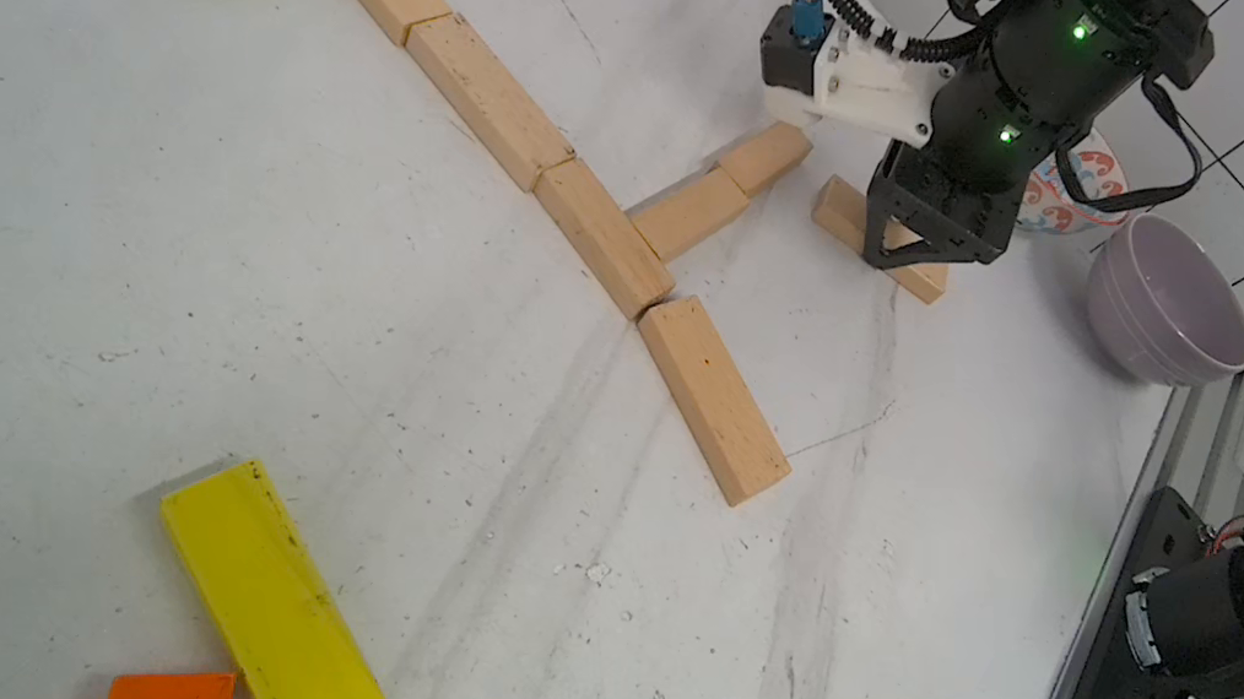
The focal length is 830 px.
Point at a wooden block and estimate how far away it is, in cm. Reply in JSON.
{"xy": [683, 342], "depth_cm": 37.1}
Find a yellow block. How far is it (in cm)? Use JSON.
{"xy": [315, 689], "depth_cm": 23.9}
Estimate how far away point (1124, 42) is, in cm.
30.9
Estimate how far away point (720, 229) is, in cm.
43.8
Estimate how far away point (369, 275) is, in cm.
32.5
